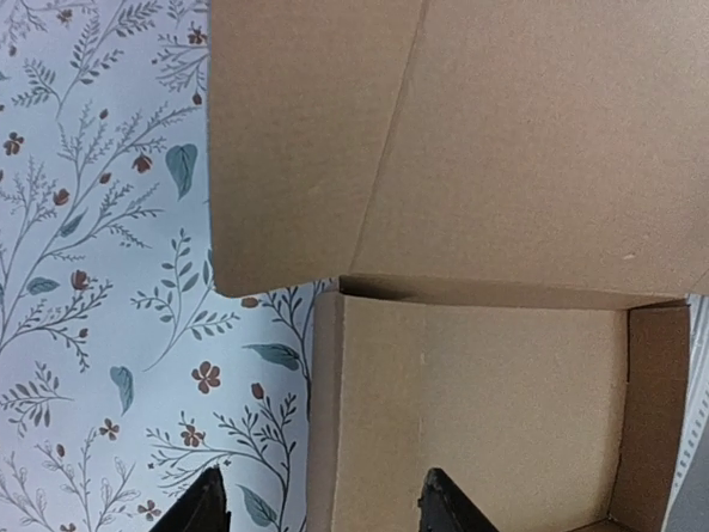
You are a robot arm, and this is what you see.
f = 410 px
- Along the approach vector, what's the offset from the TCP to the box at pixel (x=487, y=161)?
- 6.5 cm
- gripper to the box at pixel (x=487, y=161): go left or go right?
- right
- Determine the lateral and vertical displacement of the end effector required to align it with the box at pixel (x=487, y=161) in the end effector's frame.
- right 5.3 cm, up 7.1 cm
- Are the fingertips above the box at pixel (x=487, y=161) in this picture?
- no
